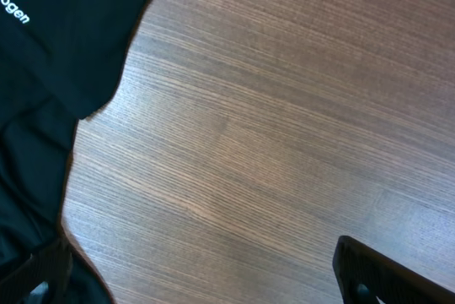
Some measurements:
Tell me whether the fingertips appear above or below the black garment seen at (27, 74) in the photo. The fingertips appear below the black garment seen at (27, 74) in the photo.
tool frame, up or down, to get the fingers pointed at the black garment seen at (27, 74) Move up.
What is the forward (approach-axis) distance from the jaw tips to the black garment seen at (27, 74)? It's 18.1 cm.
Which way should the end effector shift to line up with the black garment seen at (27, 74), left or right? Confirmed: left.
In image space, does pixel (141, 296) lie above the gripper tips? No.
